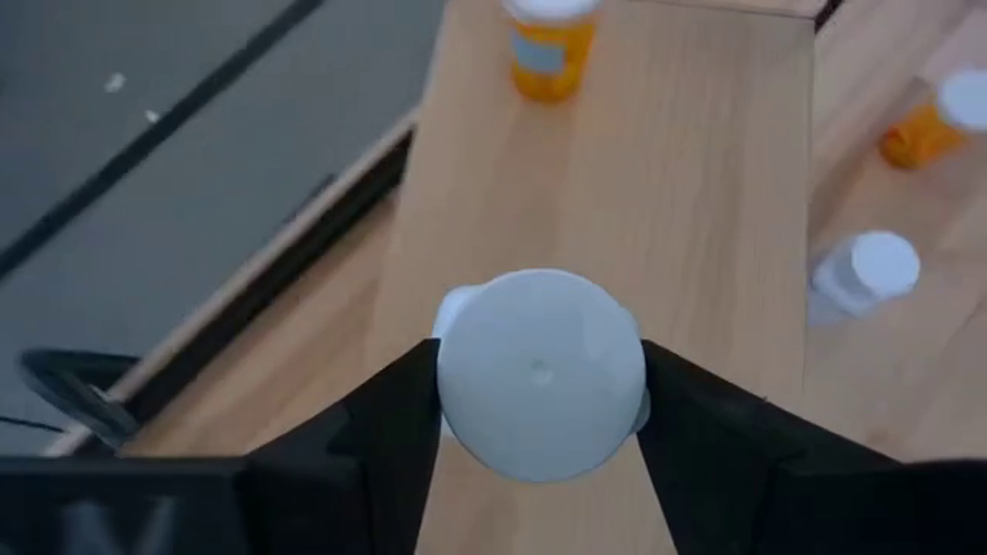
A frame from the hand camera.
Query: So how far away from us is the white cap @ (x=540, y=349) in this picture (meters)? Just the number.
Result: 0.089
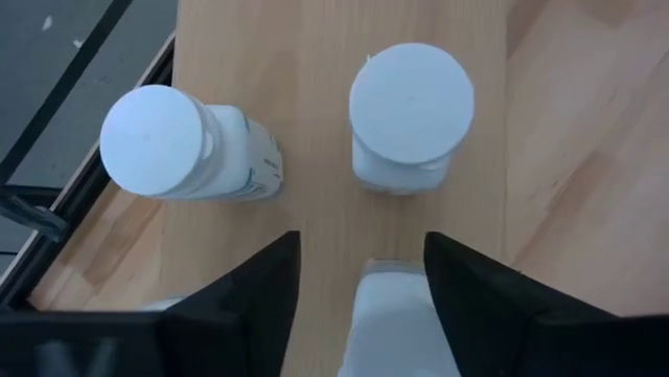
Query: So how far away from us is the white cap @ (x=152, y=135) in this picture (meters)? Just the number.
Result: 0.115
